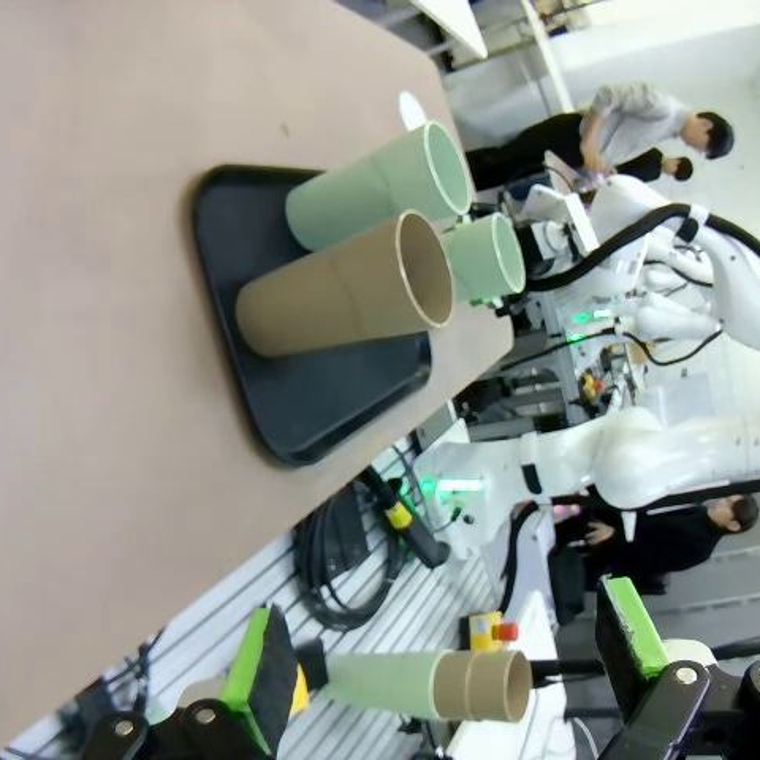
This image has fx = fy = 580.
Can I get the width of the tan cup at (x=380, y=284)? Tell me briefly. Around 7.1 cm across.
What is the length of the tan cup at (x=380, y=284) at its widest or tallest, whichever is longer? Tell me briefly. My estimate is 17.0 cm.
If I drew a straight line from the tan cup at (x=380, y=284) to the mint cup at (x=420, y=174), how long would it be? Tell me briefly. Roughly 13.1 cm in a straight line.
